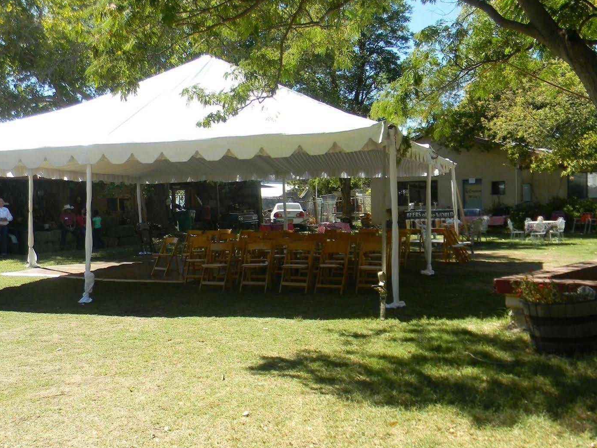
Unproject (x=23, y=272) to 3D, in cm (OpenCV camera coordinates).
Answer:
(-526, 92, 1168)

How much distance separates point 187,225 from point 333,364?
16099 mm

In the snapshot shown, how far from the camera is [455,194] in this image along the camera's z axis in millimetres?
13662

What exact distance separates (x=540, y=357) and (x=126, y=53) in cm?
503

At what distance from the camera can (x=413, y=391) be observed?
14.0 ft

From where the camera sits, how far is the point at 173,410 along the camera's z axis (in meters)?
3.96

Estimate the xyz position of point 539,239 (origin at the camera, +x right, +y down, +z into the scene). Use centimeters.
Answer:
(697, 45, 1824)

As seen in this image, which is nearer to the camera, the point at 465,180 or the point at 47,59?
the point at 47,59

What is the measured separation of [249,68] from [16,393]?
4663mm

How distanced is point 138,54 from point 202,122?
117 centimetres

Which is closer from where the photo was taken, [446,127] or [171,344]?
[171,344]

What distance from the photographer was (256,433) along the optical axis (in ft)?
11.7

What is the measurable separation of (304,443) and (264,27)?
16.9 feet

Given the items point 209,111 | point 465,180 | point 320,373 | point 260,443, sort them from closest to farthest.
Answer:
point 260,443, point 320,373, point 209,111, point 465,180

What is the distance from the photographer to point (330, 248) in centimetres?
843

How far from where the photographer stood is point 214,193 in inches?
974

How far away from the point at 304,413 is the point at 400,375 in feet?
3.41

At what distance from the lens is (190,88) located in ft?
25.8

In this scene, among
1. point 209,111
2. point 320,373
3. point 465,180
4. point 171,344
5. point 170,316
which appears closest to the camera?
point 320,373

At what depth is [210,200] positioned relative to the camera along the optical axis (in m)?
24.5

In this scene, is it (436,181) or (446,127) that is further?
(436,181)

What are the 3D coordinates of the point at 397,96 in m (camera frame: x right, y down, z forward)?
(1.22, -1.58, 7.74)

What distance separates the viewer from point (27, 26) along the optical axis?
19.6m
